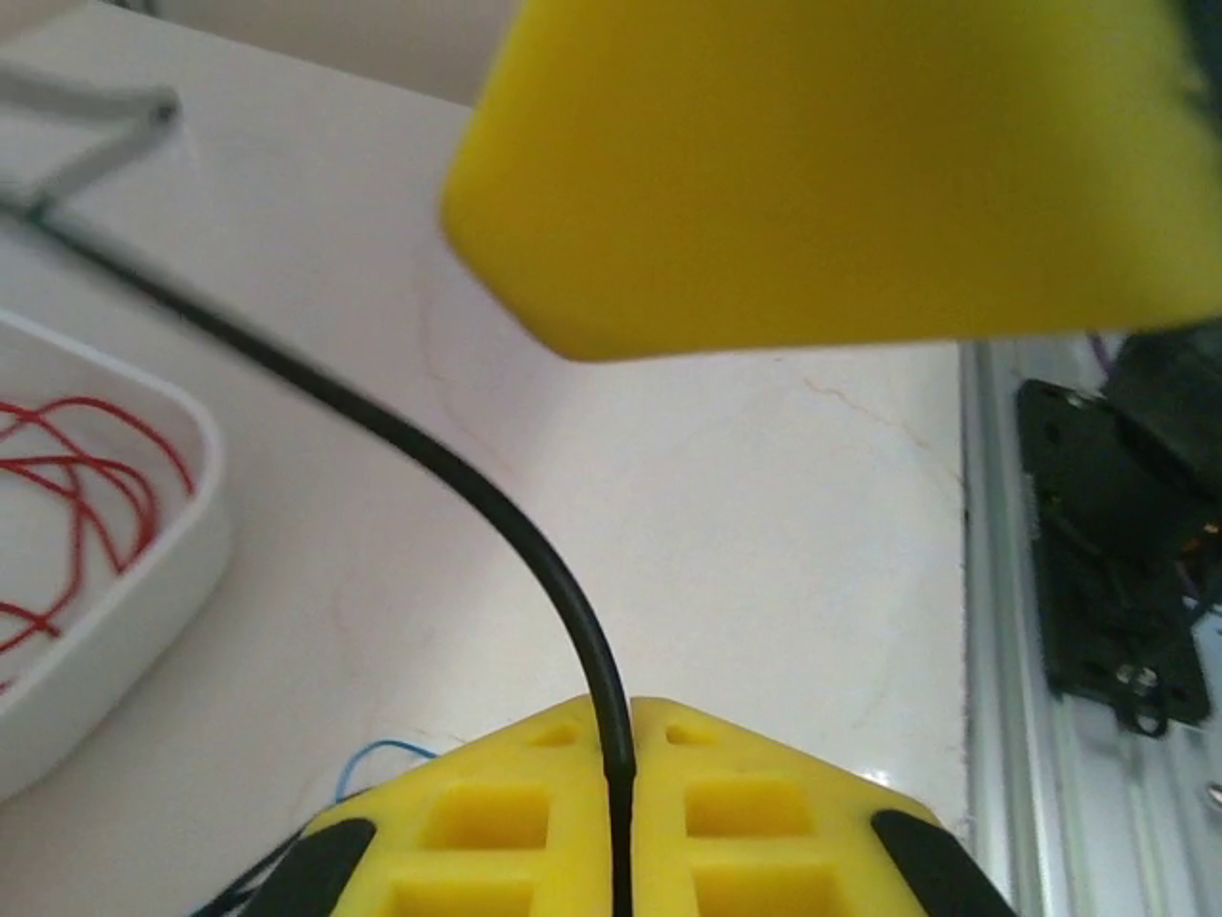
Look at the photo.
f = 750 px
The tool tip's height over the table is 7.8 in.
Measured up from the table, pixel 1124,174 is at 10.9 in.
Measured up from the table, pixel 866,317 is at 10.5 in.
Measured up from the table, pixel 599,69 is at 10.8 in.
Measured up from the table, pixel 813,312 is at 10.5 in.
